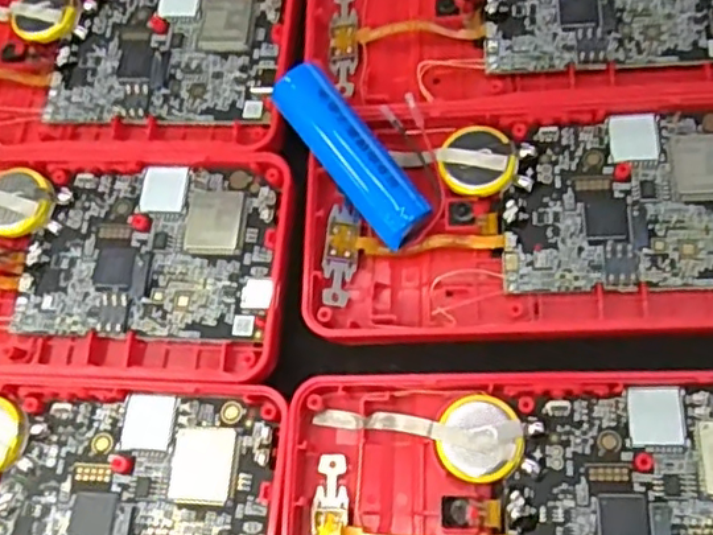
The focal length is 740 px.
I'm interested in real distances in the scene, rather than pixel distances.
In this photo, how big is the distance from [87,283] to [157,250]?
0.02 m

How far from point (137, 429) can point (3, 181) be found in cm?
8.1

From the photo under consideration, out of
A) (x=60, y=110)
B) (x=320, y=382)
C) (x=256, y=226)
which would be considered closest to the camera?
(x=320, y=382)

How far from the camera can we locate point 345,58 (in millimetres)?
214

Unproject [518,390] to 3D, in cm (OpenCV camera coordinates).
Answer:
(3.8, 2.9, 16.9)

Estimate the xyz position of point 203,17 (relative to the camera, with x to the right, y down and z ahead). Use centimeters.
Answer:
(-4.4, -7.3, 22.2)

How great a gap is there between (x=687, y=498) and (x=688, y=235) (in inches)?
2.49

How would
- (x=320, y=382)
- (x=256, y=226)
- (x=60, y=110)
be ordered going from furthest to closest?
(x=60, y=110), (x=256, y=226), (x=320, y=382)

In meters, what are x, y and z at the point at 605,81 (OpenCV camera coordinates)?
(0.067, -0.050, 0.193)

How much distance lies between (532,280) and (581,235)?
0.056 ft

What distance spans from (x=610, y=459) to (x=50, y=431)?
13.6 centimetres

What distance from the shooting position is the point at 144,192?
0.21 m

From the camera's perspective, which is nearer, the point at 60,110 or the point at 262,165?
the point at 262,165

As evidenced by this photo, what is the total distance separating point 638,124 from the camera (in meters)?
0.19

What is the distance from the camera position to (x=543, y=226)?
0.602 feet

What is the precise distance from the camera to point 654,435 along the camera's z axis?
16.2 centimetres

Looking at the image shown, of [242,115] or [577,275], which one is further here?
[242,115]

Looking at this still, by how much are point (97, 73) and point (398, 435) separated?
13.8 cm

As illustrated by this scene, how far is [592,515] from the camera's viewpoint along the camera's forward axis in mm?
158

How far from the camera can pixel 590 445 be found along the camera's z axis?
16.3 centimetres

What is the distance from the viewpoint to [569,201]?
0.606 feet

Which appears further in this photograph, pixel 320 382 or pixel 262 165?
pixel 262 165

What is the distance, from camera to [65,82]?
0.739ft
